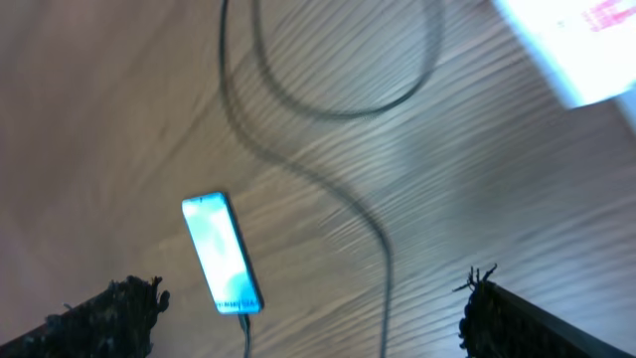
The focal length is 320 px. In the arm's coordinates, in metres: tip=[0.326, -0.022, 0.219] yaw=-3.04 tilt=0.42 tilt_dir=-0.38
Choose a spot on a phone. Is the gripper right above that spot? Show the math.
Phone: pixel (209, 213)
Where the gripper would land: (407, 160)
Error right in the picture ~ -0.234 m
Error up in the picture ~ -0.083 m
Picture right, in the arm's axes = (cos(yaw), sin(yaw)) = (cos(-3.04), sin(-3.04)) = (-0.995, -0.101)
Picture up, in the arm's axes = (-sin(yaw), cos(yaw)) = (0.101, -0.995)
Move = error right * picture right + error up * picture up = -0.234 * (-0.995, -0.101) + (-0.083) * (0.101, -0.995) = (0.224, 0.106) m
Goal = tip + move = (0.326, -0.022) + (0.224, 0.106) = (0.550, 0.084) m
Distance to move = sqrt(0.224**2 + 0.106**2) = 0.248 m
Lined up (within 0.02 m)? 0.248 >= 0.02, so no
